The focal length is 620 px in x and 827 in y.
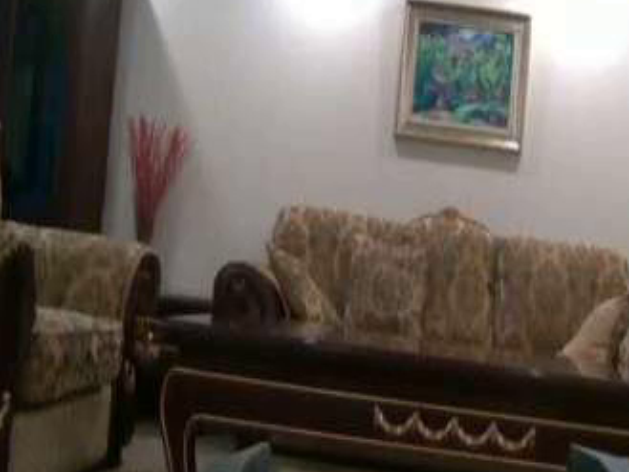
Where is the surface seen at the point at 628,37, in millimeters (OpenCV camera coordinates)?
(1911, -912, 3586)

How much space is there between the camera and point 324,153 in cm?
384.4

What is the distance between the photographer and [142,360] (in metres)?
2.668

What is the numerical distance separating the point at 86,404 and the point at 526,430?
4.851 ft

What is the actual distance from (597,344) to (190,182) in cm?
248.0

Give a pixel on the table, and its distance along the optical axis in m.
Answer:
[440, 404], 1.673 m

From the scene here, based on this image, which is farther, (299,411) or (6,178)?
(6,178)

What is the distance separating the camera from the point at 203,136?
3.961 m

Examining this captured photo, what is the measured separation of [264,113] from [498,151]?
4.749 ft

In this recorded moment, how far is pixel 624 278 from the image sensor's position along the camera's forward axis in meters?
3.210

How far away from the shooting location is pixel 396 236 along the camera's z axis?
3.453 metres

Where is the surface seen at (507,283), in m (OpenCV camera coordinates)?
(1.065, 0.197, 3.299)

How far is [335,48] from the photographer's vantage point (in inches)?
152.46

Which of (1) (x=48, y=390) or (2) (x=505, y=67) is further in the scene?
(2) (x=505, y=67)

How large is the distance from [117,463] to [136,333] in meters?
0.383

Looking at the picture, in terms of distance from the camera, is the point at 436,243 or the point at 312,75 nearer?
the point at 436,243

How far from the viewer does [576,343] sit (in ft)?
9.809

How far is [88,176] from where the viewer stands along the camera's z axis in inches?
151.85
